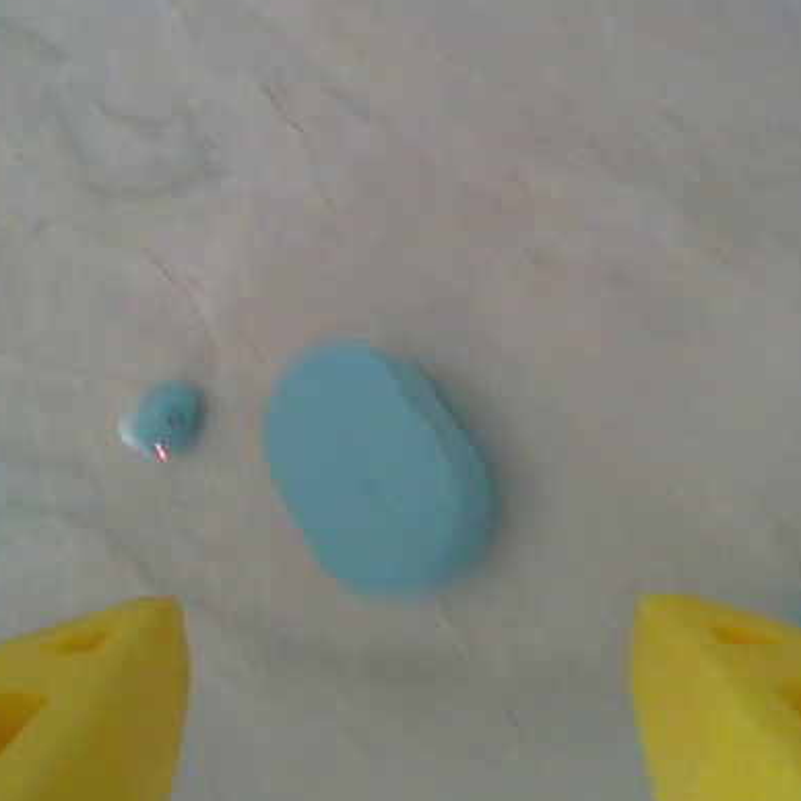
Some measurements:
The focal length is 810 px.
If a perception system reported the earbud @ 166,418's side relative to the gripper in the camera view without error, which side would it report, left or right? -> left
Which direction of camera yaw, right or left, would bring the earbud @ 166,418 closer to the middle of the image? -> left
